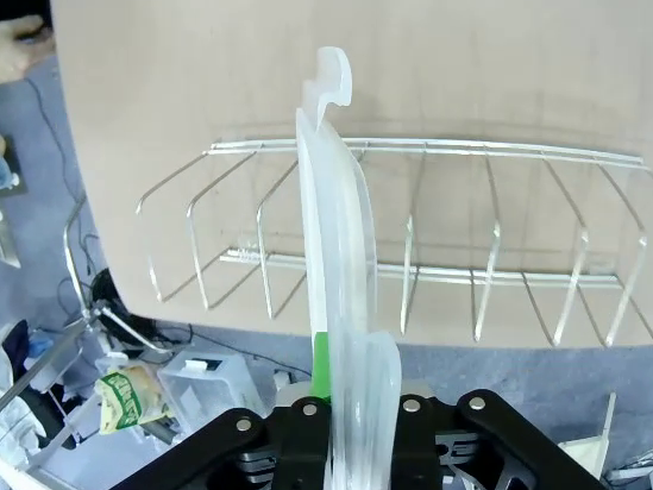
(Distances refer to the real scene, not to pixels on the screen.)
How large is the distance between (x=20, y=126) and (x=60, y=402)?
1452mm

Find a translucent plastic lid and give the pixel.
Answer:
[341,296]

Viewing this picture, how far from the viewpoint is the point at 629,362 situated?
122.4 centimetres

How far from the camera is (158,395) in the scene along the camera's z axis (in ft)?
5.676

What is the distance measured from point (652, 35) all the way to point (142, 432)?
2.395 meters

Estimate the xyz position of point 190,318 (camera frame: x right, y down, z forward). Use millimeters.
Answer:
(-129, 70, 393)

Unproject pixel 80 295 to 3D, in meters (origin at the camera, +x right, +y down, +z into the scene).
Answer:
(-0.925, 0.192, 1.431)

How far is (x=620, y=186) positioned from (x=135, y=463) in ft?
8.961

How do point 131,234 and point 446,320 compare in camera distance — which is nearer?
point 446,320

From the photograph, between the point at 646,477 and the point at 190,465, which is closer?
the point at 190,465

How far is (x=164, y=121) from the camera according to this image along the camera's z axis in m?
0.303

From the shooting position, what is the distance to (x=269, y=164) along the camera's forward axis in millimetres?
298

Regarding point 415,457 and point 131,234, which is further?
point 131,234

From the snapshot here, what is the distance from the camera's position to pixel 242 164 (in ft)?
0.995

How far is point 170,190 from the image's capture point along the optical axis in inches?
13.04

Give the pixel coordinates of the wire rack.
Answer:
(429, 243)

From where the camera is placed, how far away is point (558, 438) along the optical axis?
1.451m

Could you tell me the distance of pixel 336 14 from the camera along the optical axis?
238mm

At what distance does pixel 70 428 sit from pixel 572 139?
2.299 m
